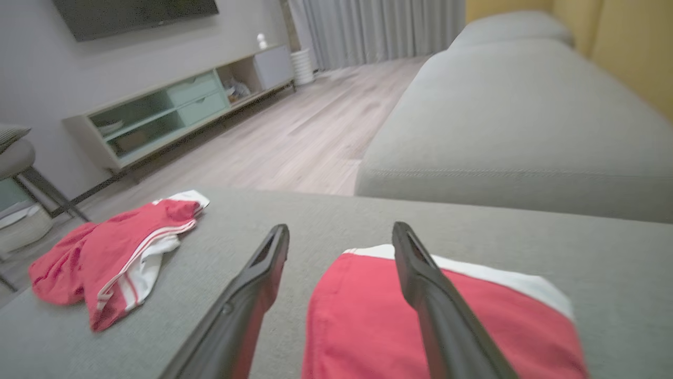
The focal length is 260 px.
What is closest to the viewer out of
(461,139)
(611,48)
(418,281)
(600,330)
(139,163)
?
(418,281)

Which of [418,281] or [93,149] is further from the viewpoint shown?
[93,149]

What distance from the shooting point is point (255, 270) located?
0.08 metres

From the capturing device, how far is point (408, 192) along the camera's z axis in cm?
47.7

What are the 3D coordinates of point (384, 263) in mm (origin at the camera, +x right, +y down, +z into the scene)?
(35, 40, 195)

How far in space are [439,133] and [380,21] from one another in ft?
10.89

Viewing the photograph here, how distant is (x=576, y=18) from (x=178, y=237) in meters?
1.80

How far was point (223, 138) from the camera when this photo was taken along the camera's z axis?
6.971 feet

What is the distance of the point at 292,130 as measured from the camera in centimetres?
189.0

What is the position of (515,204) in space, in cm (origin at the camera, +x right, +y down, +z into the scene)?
(28.4, -1.0, 40.8)

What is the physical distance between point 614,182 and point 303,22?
3.93 meters

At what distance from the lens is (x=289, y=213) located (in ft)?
1.25

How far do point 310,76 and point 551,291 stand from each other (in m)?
3.46

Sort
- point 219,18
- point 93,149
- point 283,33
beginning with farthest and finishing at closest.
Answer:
point 283,33, point 219,18, point 93,149

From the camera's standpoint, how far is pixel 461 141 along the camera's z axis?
0.47m

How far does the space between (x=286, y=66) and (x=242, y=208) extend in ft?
9.19

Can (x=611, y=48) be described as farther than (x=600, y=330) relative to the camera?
Yes

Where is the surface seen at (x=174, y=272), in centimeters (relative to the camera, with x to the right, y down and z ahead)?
(-19.9, 7.6, 31.4)

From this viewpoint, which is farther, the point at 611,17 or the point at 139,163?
the point at 139,163

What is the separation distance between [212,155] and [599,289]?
205.1 centimetres

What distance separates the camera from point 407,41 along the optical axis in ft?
10.02

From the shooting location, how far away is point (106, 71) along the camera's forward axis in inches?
68.85

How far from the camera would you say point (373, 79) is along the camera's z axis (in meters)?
2.61
